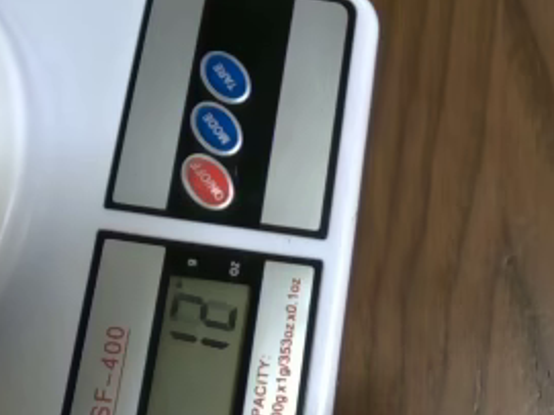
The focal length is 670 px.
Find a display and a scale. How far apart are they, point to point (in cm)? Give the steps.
Display: at (201, 332), depth ≈ 16.0 cm
Scale: at (88, 334), depth ≈ 15.8 cm
Offset in the image plane ≈ 2.7 cm
Depth offset = 16.0 − 15.8 = 0.2 cm
Total distance = √(offset in the image plane² + depth offset²) = √(2.7² + 0.2²) = 2.7 cm
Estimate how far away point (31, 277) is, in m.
0.161
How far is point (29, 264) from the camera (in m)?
0.161
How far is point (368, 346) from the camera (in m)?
0.175
